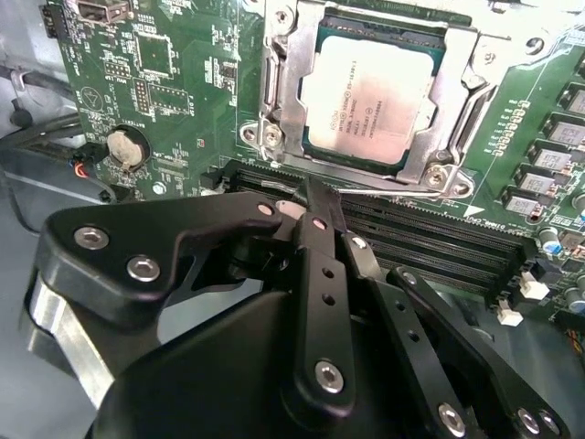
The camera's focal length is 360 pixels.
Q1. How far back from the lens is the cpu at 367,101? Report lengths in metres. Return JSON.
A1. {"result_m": 0.133}

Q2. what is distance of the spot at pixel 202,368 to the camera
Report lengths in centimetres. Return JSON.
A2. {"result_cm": 6.3}

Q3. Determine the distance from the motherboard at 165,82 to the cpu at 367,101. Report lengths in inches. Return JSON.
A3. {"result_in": 3.6}

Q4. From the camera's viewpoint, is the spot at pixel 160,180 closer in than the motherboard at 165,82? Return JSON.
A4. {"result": false}

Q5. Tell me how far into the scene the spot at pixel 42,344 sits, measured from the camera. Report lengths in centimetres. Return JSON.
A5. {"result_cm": 7.7}

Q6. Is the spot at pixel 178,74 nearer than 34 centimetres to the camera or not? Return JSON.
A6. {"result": true}

